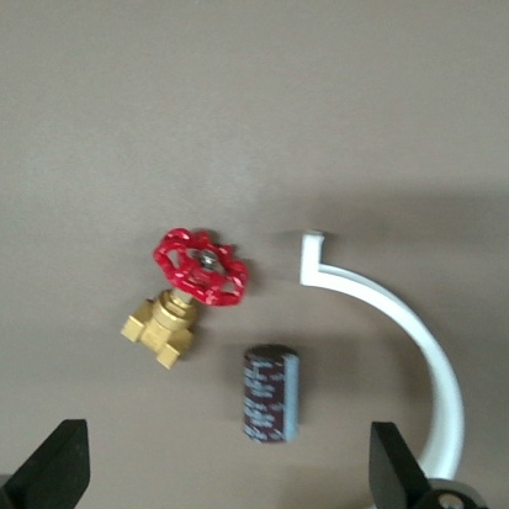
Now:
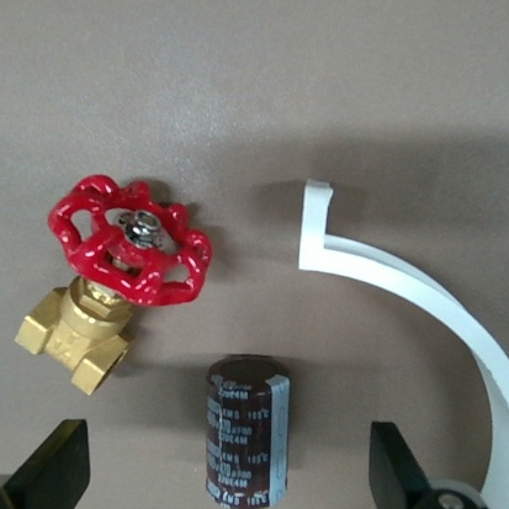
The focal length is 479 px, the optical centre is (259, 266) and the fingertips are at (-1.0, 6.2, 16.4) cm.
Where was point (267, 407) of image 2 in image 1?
[283, 373]
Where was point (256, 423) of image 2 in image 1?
[277, 383]
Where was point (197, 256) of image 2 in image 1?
[239, 277]
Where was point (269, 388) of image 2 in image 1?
[284, 362]
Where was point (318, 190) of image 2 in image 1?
[313, 236]
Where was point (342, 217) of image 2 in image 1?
[330, 253]
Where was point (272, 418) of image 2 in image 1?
[287, 381]
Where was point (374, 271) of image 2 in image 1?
[351, 287]
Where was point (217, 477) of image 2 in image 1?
[250, 420]
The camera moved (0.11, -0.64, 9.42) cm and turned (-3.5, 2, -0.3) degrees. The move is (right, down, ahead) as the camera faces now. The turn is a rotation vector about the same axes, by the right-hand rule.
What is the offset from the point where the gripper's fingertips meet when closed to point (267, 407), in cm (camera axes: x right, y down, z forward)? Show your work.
Same point in image 1: (283, 373)
Lens distortion: small
With the camera's turn undone = (283, 373) rotated by (3.5, -2, 0.3) degrees = (266, 343)
Parallax in y = 343 - 407 = -64 px
Pixels from centre = 343 - 266 = 77 px
Depth = (focal length × move down - pixels from centre × move ahead) / parallax = (479 × (-0.64) - 77 × 9.42) / (-64) = (-306.56 - 725.34) / (-64) = -1031.9 / (-64) = 16.1 cm
Right of the camera = (x - centre x) × depth / focal length = (267 - 259) × 16.1 / 479 = 0.3 cm
Down from the camera = (y - centre y) × depth / focal length = (407 - 266) × 16.1 / 479 = 4.7 cm
From the fingertips = (right, down, depth) - fingertips = (0.3, 4.7, 16.1) - (-1.0, 6.2, 16.4) = (1.3, -1.5, -0.3) cm
Between the fingers? maybe
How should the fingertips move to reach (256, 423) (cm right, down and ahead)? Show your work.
Same point in image 1: (277, 383)
Lens distortion: small
With the camera's turn undone = (277, 383) rotated by (3.5, -2, 0.3) degrees = (260, 352)
Parallax in y = 352 - 423 = -71 px
Pixels from centre = 352 - 266 = 86 px
Depth = (focal length × move down - pixels from centre × move ahead) / parallax = (479 × (-0.64) - 86 × 9.42) / (-71) = (-306.56 - 810.12) / (-71) = -1116.68 / (-71) = 15.7 cm
Right of the camera = (x - centre x) × depth / focal length = (256 - 259) × 15.7 / 479 = -0.1 cm
Down from the camera = (y - centre y) × depth / focal length = (423 - 266) × 15.7 / 479 = 5.1 cm
From the fingertips = (right, down, depth) - fingertips = (-0.1, 5.1, 15.7) - (-1.0, 6.2, 16.4) = (0.9, -1.1, -0.7) cm
Between the fingers? maybe
